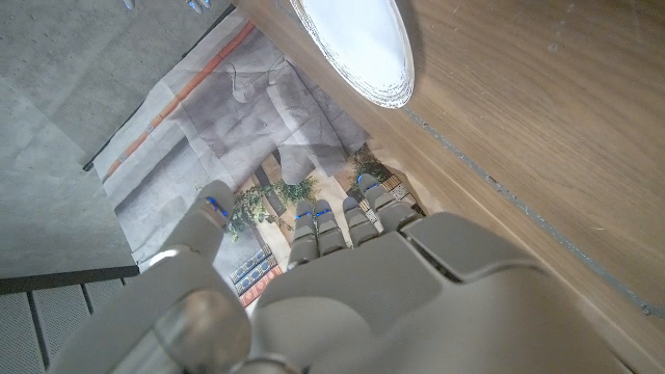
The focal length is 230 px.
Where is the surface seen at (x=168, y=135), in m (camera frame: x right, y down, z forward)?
(-0.578, -0.190, 0.850)

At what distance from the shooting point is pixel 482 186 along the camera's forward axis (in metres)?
0.34

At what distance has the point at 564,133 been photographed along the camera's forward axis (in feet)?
0.58

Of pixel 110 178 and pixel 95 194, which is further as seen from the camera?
pixel 95 194

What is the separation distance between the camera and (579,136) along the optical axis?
0.17 meters

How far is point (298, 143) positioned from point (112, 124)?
80.1 cm

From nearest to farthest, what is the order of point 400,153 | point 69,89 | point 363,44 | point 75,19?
point 363,44
point 400,153
point 75,19
point 69,89

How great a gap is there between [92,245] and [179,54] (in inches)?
42.21

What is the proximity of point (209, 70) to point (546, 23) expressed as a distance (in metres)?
0.98

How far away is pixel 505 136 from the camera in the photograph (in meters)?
0.23

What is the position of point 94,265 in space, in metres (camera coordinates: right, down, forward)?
(-1.347, 0.389, 1.345)

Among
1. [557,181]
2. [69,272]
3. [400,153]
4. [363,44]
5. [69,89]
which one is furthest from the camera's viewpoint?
[69,272]

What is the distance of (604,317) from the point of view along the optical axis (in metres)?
0.33

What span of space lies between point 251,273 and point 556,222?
0.63 m

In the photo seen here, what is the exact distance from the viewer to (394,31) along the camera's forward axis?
0.796 feet

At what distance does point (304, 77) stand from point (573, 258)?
2.360 feet

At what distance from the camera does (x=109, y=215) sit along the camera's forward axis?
1.18 meters

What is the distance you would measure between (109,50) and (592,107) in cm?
118.1

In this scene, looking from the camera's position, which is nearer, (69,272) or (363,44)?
(363,44)

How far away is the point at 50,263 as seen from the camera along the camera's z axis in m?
1.18

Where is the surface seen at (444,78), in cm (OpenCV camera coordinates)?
(12.0, -10.8, 23.9)

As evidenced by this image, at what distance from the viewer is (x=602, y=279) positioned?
0.27m

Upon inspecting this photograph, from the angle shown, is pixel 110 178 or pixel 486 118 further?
pixel 110 178
